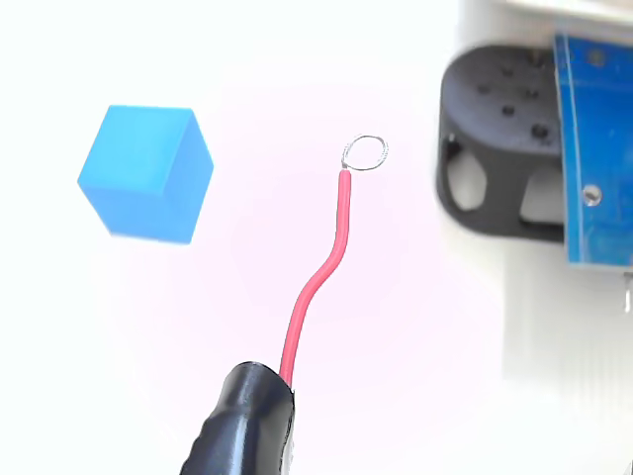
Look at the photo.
Work out how far the point at [485, 351] is from the camera's viewpoint.
approx. 0.301 m
i need the depth for the point at [337, 409]
approx. 0.295 m
Tell me the distance between the camera and the point at [169, 87].
approx. 0.395 m
So is the point at [524, 120] further from the camera than 0.65 m, would you say? Answer yes or no.
no
